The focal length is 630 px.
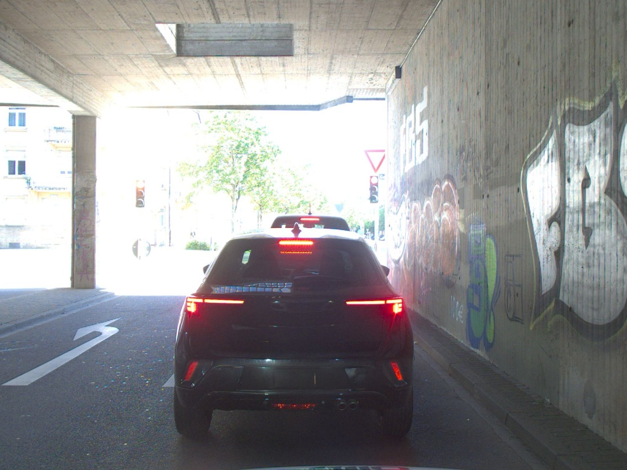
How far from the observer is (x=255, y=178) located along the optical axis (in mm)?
60428

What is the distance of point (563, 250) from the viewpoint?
5.29 m

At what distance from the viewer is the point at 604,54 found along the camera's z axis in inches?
181

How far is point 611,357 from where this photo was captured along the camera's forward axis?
14.7ft

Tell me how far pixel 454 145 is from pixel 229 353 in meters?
5.74

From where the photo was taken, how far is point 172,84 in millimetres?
14899

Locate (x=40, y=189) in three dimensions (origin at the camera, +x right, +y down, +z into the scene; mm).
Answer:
(-19822, -3126, 46334)

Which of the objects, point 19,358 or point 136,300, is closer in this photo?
point 19,358

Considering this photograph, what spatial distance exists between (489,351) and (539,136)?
267 centimetres

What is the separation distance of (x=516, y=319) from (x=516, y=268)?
50 centimetres

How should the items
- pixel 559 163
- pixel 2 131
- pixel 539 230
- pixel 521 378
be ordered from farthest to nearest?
pixel 2 131, pixel 521 378, pixel 539 230, pixel 559 163

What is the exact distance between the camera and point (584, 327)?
4960 mm

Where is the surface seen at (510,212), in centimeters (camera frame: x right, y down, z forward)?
(207, -23, 662)

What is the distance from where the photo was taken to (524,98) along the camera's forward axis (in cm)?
626

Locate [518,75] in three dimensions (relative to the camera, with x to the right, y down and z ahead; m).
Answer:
(2.08, -1.54, 6.36)

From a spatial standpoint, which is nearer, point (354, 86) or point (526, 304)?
point (526, 304)

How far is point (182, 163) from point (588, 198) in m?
53.0

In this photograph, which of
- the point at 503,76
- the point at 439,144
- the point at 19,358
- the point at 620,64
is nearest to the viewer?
the point at 620,64

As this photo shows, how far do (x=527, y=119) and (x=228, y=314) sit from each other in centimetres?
358

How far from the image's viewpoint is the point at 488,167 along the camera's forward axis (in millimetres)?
7378

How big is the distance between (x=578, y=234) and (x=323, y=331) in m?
2.28

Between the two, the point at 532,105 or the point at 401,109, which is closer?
the point at 532,105

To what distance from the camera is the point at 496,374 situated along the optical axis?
21.4 feet
